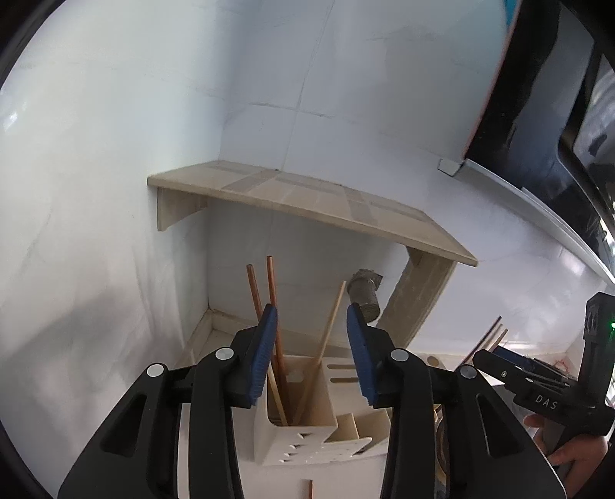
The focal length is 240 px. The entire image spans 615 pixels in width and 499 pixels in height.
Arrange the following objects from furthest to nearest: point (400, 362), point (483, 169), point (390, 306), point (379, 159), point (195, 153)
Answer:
point (390, 306) → point (379, 159) → point (195, 153) → point (483, 169) → point (400, 362)

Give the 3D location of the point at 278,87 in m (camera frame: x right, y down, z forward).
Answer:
(-0.037, -0.209, 0.238)

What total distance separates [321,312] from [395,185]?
23.3 centimetres

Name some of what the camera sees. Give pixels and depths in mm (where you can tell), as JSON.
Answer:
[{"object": "grey metal fitting", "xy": [363, 294], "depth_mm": 319}, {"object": "tiled shelf", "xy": [308, 200], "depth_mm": 186}, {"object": "white utensil holder", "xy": [296, 441], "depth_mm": 161}, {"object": "light wooden chopstick", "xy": [331, 326]}]

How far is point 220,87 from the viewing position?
8.39 inches

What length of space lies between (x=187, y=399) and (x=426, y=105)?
355 millimetres

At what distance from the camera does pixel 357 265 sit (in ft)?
1.129

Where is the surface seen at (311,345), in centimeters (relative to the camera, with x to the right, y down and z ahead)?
(0.5, 16.8, 41.4)

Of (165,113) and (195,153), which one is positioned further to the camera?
(195,153)

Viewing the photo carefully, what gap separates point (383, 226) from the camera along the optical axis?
17.4 cm

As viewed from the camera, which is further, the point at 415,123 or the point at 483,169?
the point at 415,123

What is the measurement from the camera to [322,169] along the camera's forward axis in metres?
0.285

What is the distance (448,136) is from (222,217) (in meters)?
0.337

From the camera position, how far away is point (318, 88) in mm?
237

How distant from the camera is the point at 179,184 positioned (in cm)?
16.1

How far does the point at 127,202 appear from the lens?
0.466 feet

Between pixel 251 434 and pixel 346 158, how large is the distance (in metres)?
0.398

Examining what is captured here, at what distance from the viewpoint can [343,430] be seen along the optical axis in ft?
0.695
